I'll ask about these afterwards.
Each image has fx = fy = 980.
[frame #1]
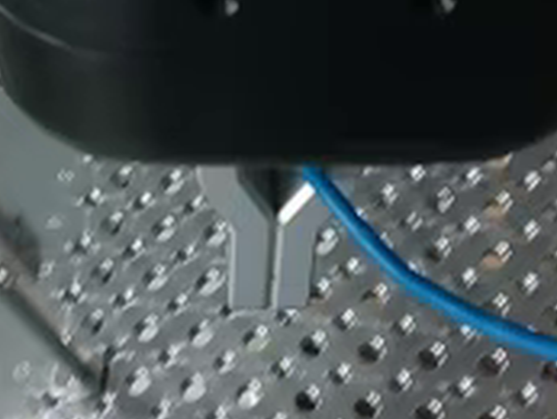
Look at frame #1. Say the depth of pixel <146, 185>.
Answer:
14.6 in
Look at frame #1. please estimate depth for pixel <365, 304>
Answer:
13.6 in
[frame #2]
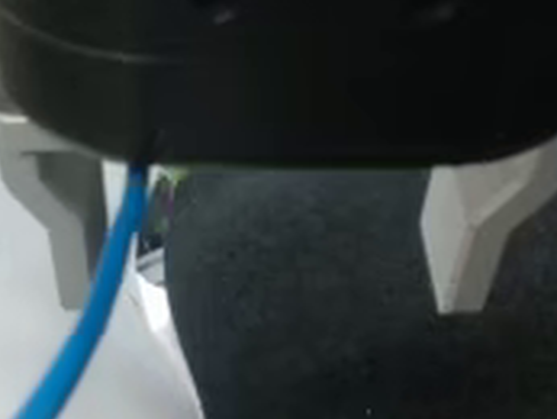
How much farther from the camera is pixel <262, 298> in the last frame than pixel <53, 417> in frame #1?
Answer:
15.5 in
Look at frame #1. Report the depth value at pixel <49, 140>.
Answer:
15.1 in
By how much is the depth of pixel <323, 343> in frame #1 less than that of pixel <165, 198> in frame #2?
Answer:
20.0 in
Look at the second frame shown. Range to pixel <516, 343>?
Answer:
25.9 in
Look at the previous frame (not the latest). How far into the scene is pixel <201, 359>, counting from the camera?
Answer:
13.4 in
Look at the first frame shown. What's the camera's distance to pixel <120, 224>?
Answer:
14.4 in
